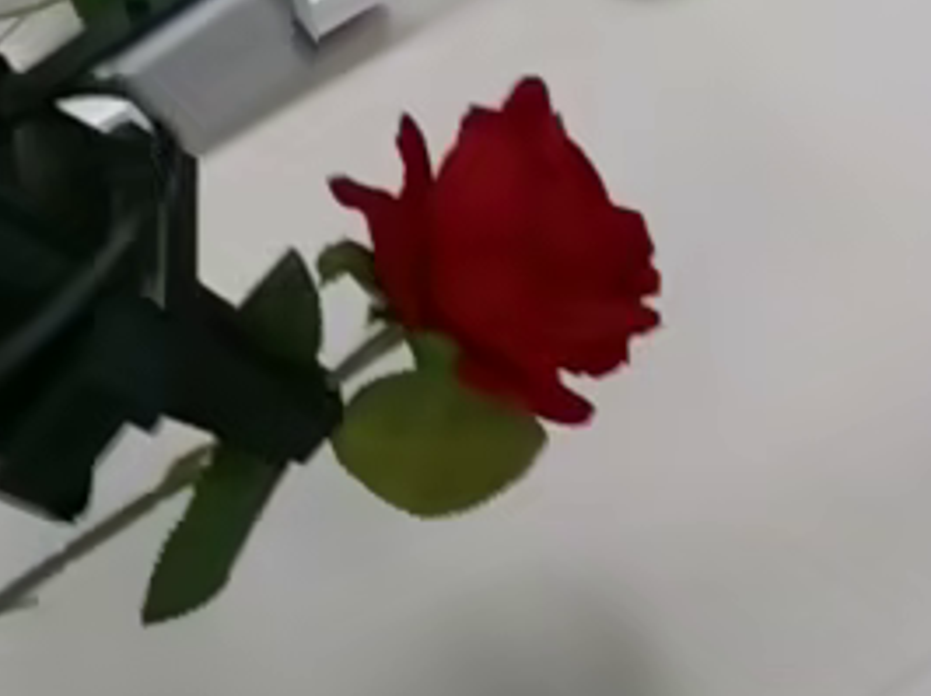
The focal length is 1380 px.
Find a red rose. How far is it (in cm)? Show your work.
Pixel: (519, 246)
Opposite edges: (416, 330), (602, 193)
Size in the image = √((602 - 416)² + (330 - 193)²) = 231 px
True size ≈ 6.0 cm
Distance from the camera = focal length × true size / size in the image = 1380 × 6.0 / 231 = 35.8 cm
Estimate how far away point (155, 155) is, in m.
0.312
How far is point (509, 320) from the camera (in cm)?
35.0
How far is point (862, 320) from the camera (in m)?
0.493
